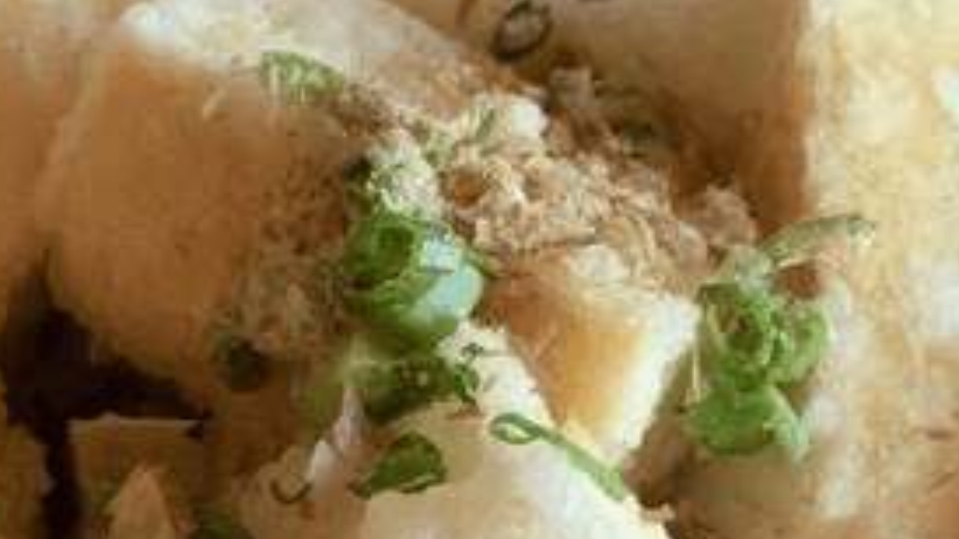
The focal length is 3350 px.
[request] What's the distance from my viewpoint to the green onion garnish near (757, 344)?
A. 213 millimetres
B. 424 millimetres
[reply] A
